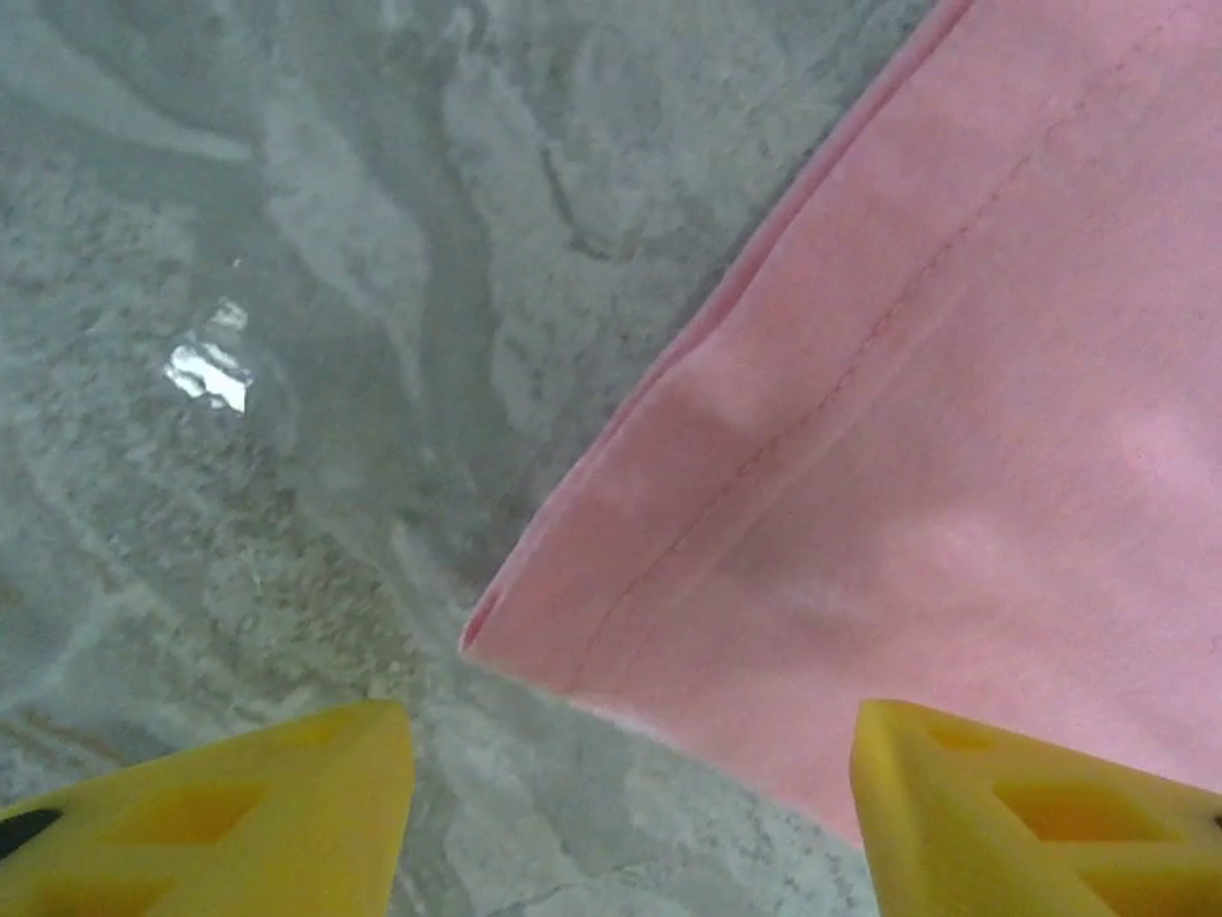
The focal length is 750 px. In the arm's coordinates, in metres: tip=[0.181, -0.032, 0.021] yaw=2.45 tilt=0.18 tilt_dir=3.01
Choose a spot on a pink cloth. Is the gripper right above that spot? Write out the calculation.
Pink cloth: pixel (919, 467)
Spot straight below the gripper: (618, 687)
Offset right in the image ~ 0.040 m
Offset up in the image ~ 0.030 m
Image right, in the arm's axes = (cos(yaw), sin(yaw)) = (cos(2.45), sin(2.45)) = (-0.770, 0.638)
Image up, in the arm's axes = (-sin(yaw), cos(yaw)) = (-0.638, -0.770)
Move = offset right * image right + offset up * image up = 0.040 * (-0.770, 0.638) + 0.030 * (-0.638, -0.770) = (-0.050, 0.002) m
Target = tip + move = (0.181, -0.032) + (-0.050, 0.002) = (0.131, -0.030) m
Length of the move = sqrt((-0.050)**2 + 0.002**2) = 0.050 m
Lined up (within 0.02 m)? 0.050 >= 0.02, so no
